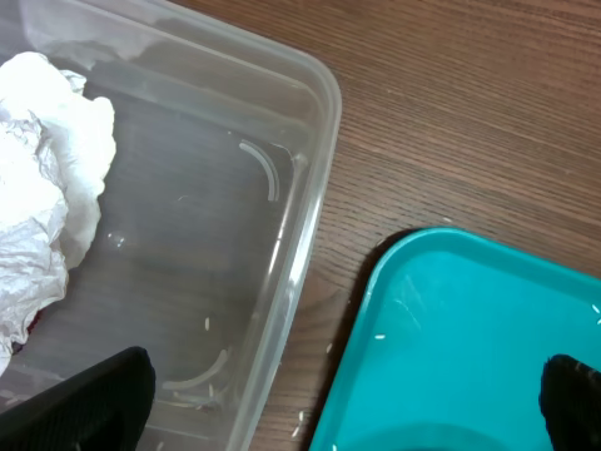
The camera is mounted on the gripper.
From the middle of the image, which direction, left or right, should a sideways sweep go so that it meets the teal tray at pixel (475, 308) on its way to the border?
Right.
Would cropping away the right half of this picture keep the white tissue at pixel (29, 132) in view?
Yes.
